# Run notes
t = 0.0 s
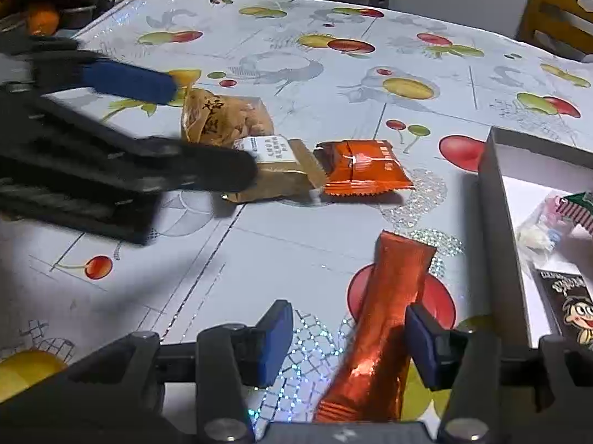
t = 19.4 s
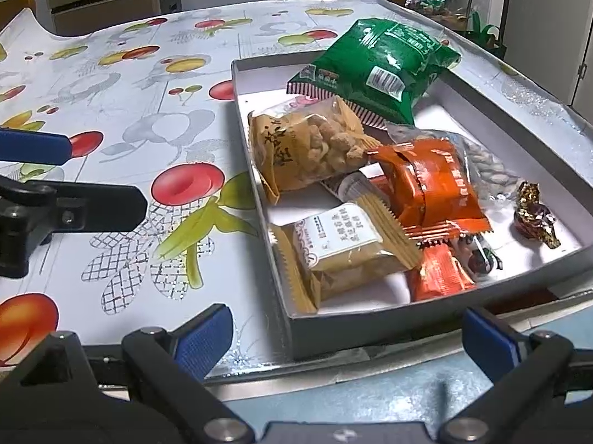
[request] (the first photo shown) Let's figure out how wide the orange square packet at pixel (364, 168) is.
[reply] 48 millimetres.
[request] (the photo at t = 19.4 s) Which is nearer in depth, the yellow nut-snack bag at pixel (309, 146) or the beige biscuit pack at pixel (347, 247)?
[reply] The beige biscuit pack.
